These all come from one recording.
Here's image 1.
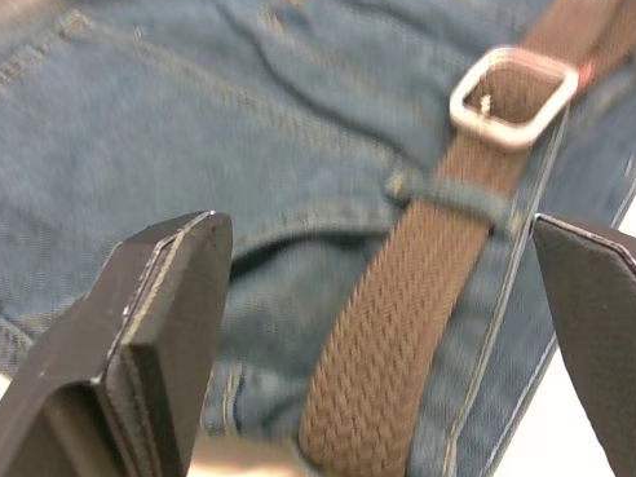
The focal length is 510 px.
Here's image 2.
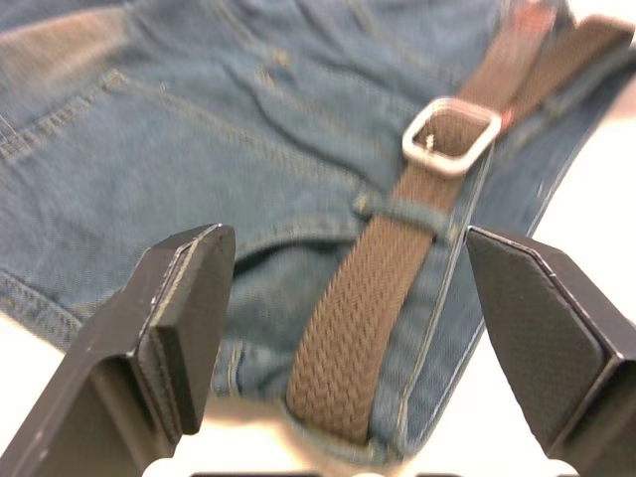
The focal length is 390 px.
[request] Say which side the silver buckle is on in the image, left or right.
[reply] right
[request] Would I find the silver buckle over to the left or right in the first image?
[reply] right
